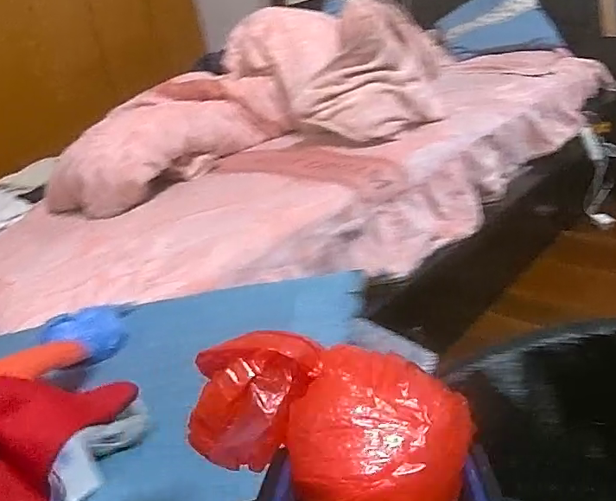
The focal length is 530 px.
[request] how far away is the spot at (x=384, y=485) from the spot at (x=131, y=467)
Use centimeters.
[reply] I get 28.4 cm.
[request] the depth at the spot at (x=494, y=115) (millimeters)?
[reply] 1224 mm or so.
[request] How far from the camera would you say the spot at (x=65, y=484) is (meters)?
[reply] 0.301 m or so.
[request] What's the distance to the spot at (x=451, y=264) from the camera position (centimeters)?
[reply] It's roughly 105.3 cm from the lens.
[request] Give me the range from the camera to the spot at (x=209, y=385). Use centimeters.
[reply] 14.4 cm, roughly.
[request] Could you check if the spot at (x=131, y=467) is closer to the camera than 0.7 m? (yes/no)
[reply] Yes.
